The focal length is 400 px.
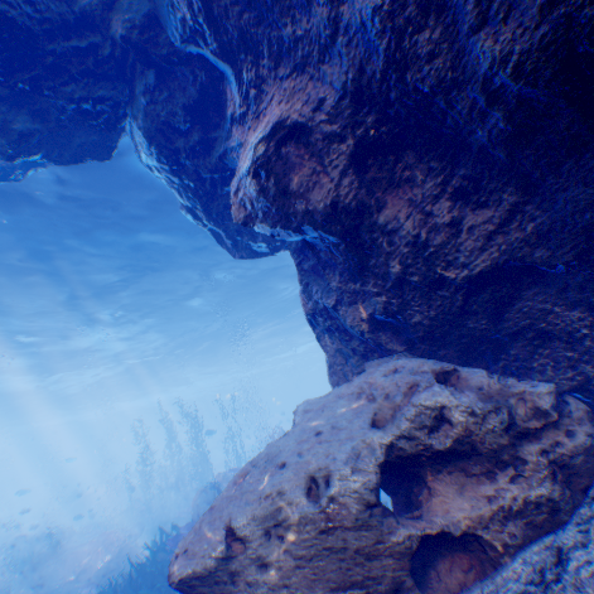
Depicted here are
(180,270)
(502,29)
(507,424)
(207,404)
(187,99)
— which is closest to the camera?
(502,29)

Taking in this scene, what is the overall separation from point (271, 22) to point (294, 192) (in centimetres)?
160

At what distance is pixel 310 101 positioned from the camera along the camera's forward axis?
395 cm

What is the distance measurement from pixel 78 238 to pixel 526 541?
47.7 ft

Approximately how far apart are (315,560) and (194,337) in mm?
28829

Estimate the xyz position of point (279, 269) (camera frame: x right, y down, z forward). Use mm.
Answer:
(-1058, -1473, 21913)

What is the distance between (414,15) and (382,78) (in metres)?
0.48

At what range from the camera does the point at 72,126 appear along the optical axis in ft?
18.9

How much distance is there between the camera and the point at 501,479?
3523 millimetres

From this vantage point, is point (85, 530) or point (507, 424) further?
point (85, 530)

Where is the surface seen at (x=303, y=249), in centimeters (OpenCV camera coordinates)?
(6, -63, 547)

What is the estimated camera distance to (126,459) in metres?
62.7

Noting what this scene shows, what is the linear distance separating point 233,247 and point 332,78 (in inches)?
161

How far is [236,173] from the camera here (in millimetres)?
4721

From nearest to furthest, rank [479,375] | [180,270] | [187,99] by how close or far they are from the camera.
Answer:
1. [479,375]
2. [187,99]
3. [180,270]

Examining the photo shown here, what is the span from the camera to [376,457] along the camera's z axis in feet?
12.0

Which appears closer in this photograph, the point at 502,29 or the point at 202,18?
the point at 502,29

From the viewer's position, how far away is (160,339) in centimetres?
2910

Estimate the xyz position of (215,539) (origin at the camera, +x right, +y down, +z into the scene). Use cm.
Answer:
(-84, 244, 391)

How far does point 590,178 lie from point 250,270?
18.5 meters

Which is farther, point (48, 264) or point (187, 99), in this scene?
point (48, 264)

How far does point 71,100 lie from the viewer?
5233 millimetres

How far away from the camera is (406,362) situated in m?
4.39
